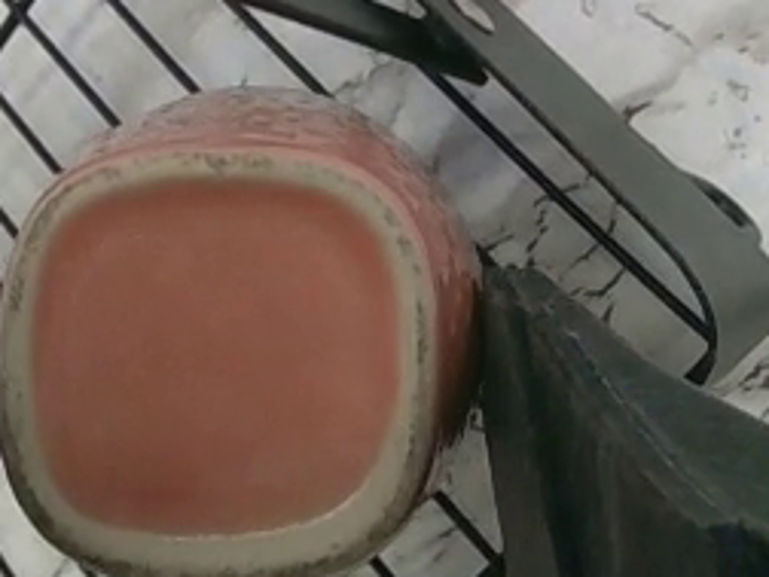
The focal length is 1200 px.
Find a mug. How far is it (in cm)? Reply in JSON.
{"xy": [233, 352], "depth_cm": 12.5}
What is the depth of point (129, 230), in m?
0.127
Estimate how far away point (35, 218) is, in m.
0.130
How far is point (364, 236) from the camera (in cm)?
12.6
